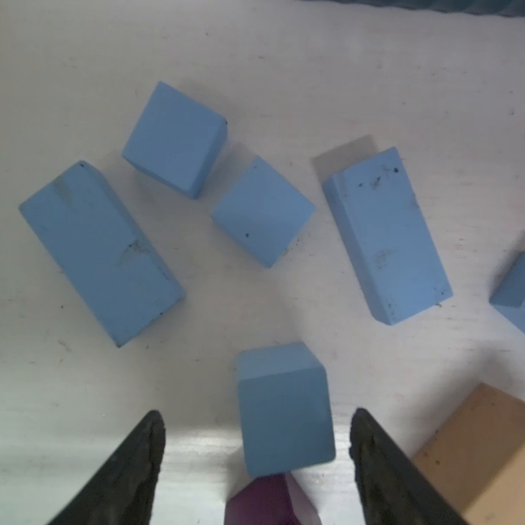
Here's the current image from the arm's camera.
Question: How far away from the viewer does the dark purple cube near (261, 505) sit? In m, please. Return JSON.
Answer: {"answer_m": 0.107}

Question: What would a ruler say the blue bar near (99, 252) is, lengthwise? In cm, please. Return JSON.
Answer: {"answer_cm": 6.0}

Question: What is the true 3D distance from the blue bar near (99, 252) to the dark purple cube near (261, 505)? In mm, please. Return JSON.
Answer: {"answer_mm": 104}

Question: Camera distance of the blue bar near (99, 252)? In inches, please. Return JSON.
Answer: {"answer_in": 4.2}

